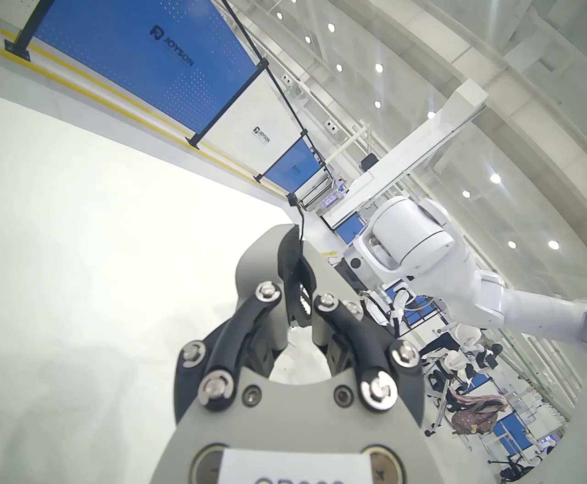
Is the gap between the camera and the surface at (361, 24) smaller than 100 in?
no
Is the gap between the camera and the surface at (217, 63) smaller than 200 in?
yes
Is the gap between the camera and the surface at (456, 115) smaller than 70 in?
no
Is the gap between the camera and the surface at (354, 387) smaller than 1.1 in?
no
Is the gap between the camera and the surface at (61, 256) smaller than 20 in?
yes
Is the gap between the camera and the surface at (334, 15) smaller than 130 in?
no
